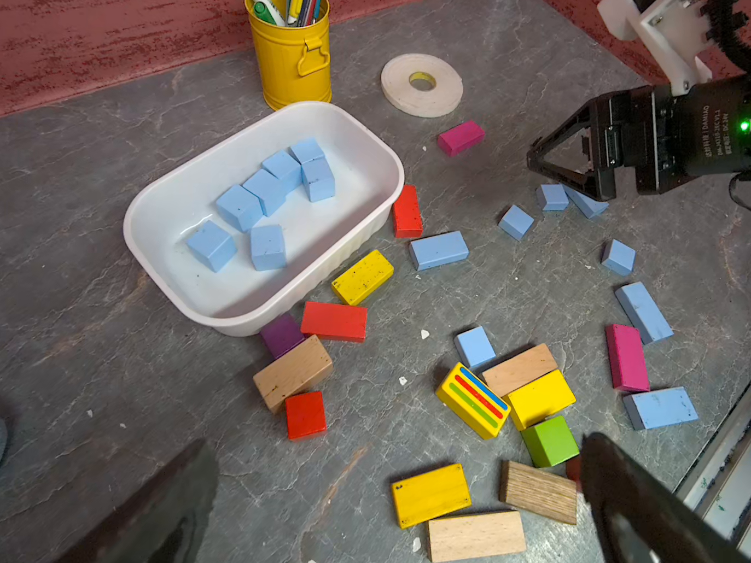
Prompt: If this photo were printed on clear film and viewed from the back, would the red block @ <332, 321> be on the right or left of the blue block @ <634, 298>?
Response: right

Prompt: If the photo were flipped horizontally, which side would the blue block @ <634, 298> be on, right or left?
Response: left

